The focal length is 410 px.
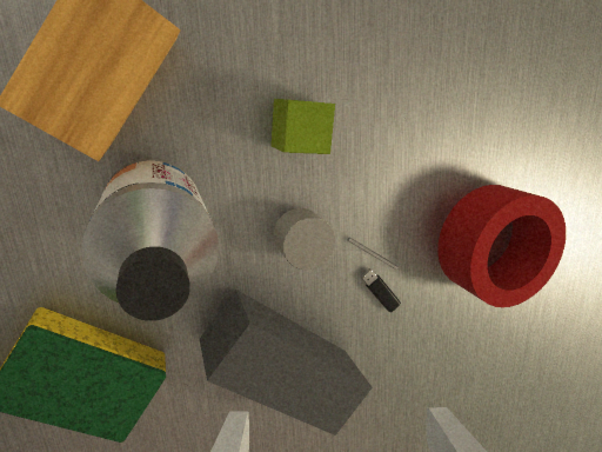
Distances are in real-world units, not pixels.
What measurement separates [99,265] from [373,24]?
0.886 feet

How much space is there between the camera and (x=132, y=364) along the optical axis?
0.312 metres

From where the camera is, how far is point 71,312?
317mm

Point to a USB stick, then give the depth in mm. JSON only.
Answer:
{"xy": [381, 291], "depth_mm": 399}

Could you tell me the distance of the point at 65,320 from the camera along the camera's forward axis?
0.309 meters

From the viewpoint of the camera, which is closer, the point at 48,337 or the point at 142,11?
the point at 142,11

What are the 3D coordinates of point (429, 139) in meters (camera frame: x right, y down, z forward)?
(0.118, -0.079, 0.376)

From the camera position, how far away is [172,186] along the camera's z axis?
22.4 centimetres

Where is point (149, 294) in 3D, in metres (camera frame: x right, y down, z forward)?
(-0.065, 0.030, 0.177)

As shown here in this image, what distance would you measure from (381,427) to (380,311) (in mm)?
152

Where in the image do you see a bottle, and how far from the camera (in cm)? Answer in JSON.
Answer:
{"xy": [152, 239], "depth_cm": 19.0}

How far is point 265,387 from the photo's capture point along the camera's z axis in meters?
0.327

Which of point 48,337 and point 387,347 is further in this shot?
point 387,347

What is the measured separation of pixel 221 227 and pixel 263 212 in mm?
37

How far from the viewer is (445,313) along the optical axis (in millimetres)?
448

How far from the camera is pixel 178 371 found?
0.363 meters

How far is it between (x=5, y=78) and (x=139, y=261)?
0.608ft

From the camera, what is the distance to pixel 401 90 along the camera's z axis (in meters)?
0.352

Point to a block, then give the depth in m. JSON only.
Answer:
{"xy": [302, 126], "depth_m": 0.296}

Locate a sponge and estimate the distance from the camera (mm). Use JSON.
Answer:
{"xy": [79, 377], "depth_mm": 301}

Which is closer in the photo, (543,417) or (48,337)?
(48,337)
